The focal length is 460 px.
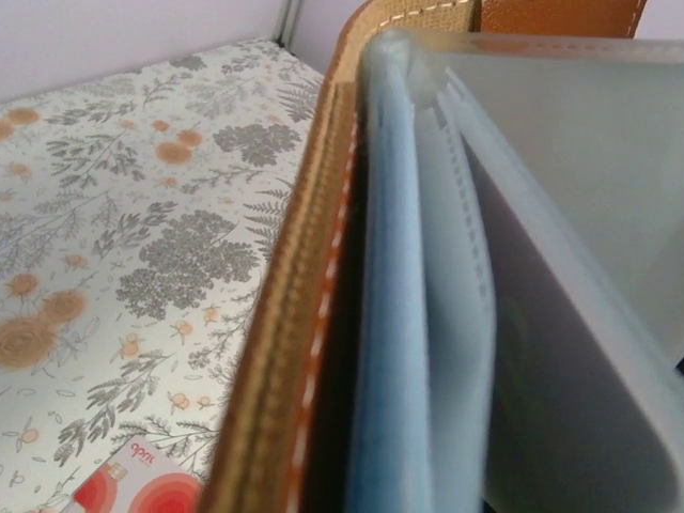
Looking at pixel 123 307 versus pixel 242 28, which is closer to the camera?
pixel 123 307

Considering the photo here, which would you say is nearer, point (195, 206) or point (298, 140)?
point (195, 206)

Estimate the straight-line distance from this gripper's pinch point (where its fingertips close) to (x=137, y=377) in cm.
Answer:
33.9

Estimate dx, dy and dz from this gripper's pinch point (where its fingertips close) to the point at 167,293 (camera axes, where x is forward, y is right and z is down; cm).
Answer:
(34.6, -17.0, 0.0)

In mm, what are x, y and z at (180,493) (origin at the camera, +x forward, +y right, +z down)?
(336, -116, 170)

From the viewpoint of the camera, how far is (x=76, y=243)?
0.444 metres

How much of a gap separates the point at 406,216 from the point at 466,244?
0.011 meters

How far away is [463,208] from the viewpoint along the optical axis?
0.232ft

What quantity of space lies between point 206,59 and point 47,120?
28.3 cm

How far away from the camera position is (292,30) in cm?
89.5

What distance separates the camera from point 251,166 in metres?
0.602

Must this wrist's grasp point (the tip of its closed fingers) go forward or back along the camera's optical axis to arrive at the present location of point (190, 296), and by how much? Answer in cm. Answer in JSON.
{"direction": "forward", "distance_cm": 35.1}

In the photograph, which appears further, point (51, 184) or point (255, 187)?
point (255, 187)

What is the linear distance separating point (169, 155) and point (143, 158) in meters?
0.030

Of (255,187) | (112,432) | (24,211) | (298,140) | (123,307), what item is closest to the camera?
(112,432)

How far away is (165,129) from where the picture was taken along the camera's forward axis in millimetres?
592

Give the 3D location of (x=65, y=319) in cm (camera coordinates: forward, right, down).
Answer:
(39.3, -22.9, 5.2)

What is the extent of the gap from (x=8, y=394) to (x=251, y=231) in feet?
0.866

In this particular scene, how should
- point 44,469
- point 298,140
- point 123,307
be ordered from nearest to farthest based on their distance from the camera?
1. point 44,469
2. point 123,307
3. point 298,140

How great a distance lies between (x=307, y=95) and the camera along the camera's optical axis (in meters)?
0.767

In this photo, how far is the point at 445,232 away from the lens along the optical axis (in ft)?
0.228

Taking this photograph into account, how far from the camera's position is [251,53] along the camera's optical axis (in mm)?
798

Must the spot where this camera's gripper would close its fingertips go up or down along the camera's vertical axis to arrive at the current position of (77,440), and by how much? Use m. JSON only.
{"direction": "down", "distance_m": 0.098}

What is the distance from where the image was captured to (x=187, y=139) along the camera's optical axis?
59.4 cm

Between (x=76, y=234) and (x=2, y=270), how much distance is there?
67mm

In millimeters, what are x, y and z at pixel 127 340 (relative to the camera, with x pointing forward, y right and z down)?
(399, -180, 71)

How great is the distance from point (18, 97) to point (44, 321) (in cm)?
31.3
